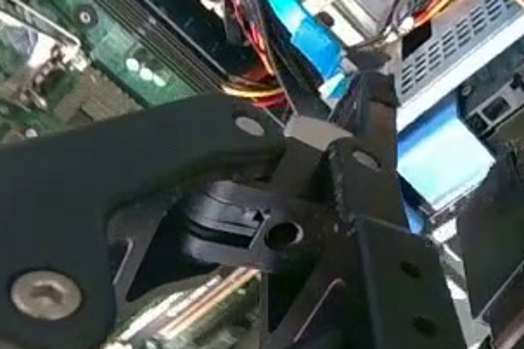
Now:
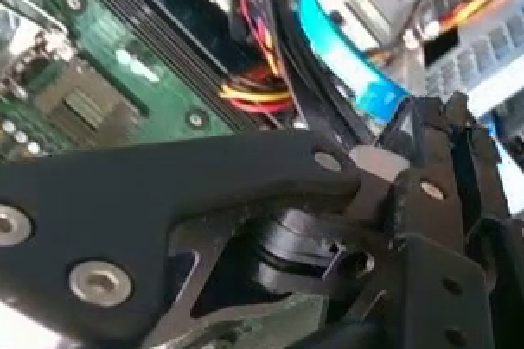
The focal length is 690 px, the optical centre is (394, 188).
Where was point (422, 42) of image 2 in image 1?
[400, 36]
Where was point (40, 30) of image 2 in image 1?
[56, 43]
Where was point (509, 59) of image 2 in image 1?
[469, 45]
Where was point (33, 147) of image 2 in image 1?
hidden
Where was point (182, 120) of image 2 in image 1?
hidden
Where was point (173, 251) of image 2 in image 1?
on the gripper
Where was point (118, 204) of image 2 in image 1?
on the gripper
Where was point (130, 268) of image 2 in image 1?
on the gripper
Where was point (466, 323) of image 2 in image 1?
on the gripper
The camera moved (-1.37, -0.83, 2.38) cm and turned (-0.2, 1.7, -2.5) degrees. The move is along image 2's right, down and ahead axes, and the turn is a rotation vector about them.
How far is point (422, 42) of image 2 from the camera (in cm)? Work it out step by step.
In image 1: (400, 36)
Lens distortion: small
Without the rotation = (400, 36) rotated by (0.2, -1.7, 2.5) degrees = (386, 33)
Disparity in x = 386 - 422 = -36 px
Pixels from centre = 386 - 394 = -8 px
Depth = (focal length * move right - pixels from centre * move ahead) / disparity = (690 * (-1.37) - (-8) * 2.38) / (-36) = (-945.3 - (-19.04)) / (-36) = -926.26 / (-36) = 25.7 cm
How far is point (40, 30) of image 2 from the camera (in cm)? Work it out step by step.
In image 1: (56, 43)
Lens distortion: small
Without the rotation = (56, 43) rotated by (0.2, -1.7, 2.5) degrees = (37, 23)
Disparity in y = 23 - 30 = -7 px, too small to triangulate
Depth: about 30.9 cm
